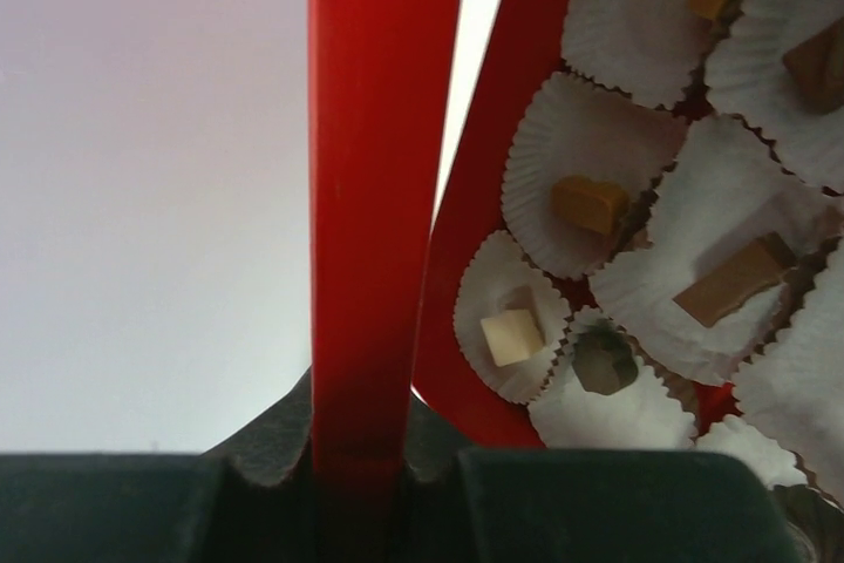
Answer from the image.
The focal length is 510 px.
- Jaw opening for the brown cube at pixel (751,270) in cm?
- around 1.5 centimeters
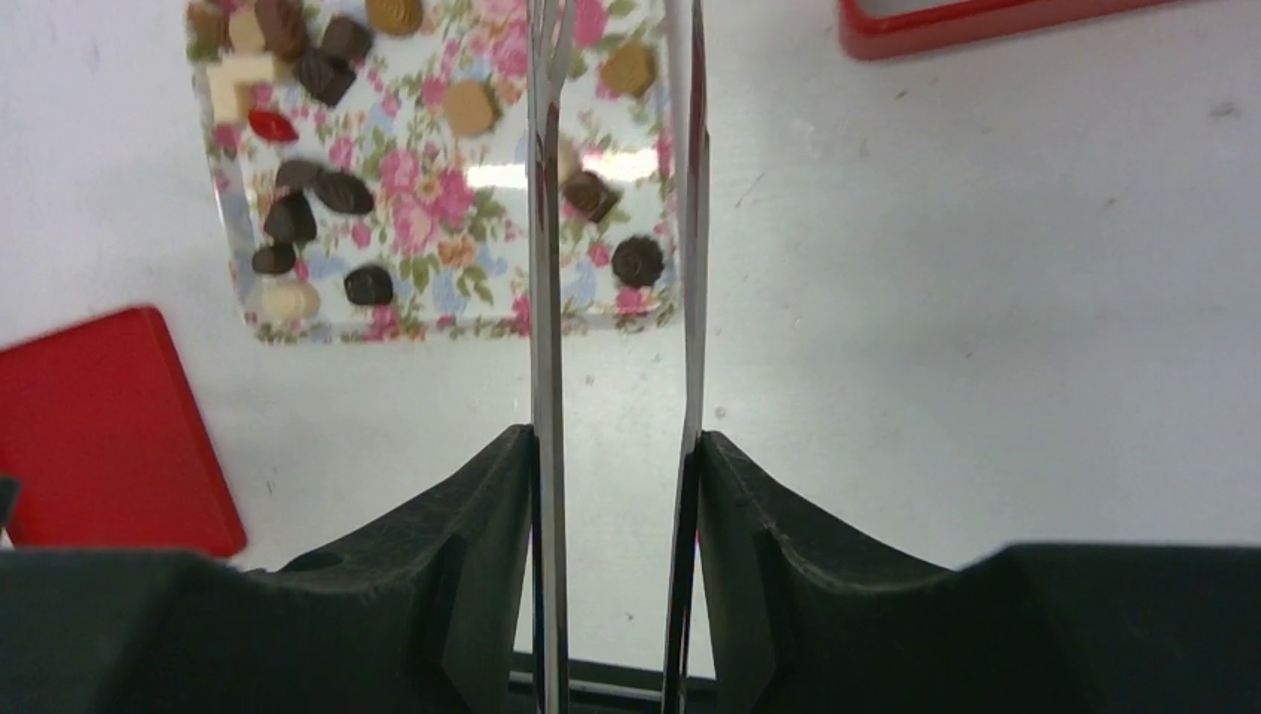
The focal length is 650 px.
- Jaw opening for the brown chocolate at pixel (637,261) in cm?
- around 2.8 centimeters
